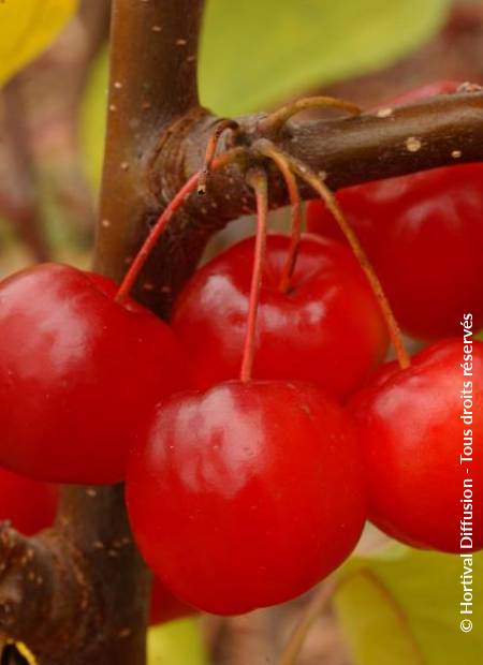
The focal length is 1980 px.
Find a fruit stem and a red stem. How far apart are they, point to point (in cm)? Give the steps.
Fruit stem: pixel (351, 239), depth ≈ 23.0 cm
Red stem: pixel (258, 267), depth ≈ 22.4 cm
Gap in the image plane ≈ 1.1 cm
Depth gap = 23.0 - 22.4 = 0.6 cm
Total distance = √(gap in the image plane² + depth gap²) = √(1.1² + 0.6²) = 1.3 cm
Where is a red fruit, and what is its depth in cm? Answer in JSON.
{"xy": [245, 492], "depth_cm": 21.8}
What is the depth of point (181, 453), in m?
0.22
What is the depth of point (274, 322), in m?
0.24
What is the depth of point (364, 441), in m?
0.23
